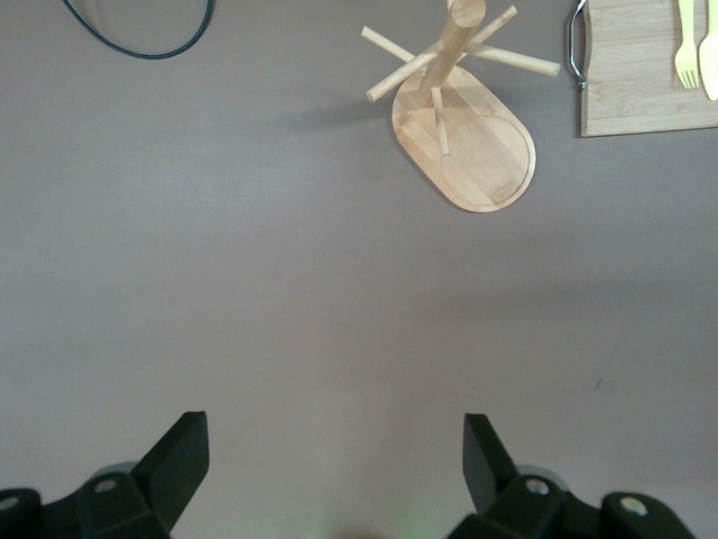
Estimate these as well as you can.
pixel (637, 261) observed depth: 0.61 meters
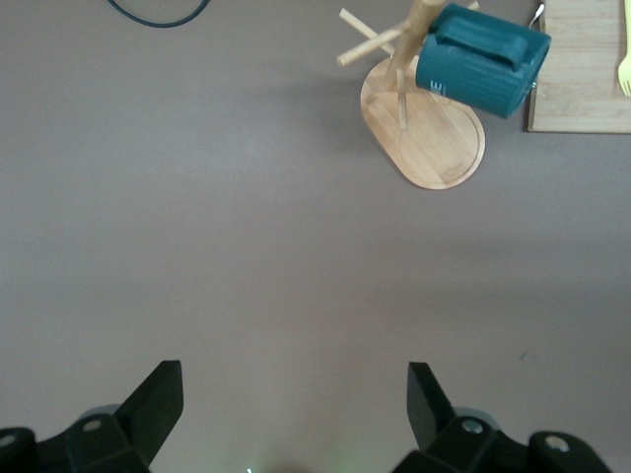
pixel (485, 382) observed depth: 0.64 meters
